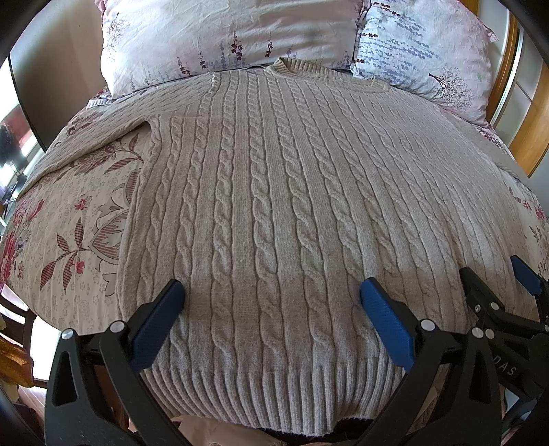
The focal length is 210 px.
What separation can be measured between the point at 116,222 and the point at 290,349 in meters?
0.160

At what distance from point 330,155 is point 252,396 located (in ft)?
0.588

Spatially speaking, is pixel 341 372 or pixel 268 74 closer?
pixel 341 372

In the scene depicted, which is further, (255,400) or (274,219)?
(274,219)

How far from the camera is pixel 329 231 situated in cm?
12.9

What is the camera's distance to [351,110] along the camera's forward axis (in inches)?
8.67

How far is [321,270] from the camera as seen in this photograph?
0.115 metres

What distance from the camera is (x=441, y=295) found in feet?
0.332

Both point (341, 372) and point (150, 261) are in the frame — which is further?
point (150, 261)

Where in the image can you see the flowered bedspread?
[68, 219]

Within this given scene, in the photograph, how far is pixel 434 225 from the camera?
0.426 feet

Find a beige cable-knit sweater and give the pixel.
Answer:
(274, 192)

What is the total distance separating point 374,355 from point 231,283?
0.293 ft

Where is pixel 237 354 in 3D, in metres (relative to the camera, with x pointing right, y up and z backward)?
(-0.019, -0.066, -0.092)

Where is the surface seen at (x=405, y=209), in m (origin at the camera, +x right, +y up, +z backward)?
(0.100, 0.011, -0.138)

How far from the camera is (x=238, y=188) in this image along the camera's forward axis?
0.147 meters

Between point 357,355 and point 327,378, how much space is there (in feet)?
0.065

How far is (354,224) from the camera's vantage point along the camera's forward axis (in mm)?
131

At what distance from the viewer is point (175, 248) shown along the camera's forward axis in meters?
0.123
